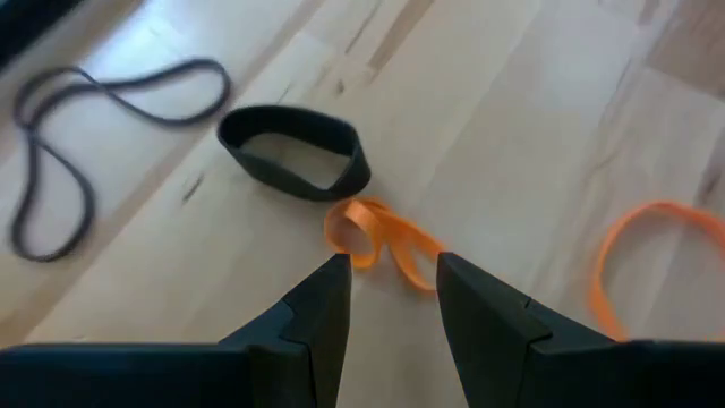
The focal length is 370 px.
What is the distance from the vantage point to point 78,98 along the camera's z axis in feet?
0.510

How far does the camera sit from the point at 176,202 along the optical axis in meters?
0.141

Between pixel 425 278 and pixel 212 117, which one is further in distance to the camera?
pixel 212 117

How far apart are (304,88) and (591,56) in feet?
0.424

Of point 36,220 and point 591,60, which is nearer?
point 36,220

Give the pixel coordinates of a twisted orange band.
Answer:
(380, 240)

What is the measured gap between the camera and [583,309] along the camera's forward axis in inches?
5.04

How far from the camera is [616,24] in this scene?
0.169 meters

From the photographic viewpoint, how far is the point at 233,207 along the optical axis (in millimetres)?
140

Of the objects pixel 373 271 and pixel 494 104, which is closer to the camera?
pixel 373 271

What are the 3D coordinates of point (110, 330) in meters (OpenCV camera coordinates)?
(-0.088, 0.043, 0.126)

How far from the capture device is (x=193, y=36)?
0.166 meters

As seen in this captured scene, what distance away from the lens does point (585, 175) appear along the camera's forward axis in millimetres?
145

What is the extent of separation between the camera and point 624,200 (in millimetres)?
141

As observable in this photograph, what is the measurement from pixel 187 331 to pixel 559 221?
14.1cm

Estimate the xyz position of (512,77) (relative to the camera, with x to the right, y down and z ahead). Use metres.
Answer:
(0.064, -0.056, 0.159)

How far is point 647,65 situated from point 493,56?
6.8 cm

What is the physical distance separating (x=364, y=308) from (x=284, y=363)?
86mm
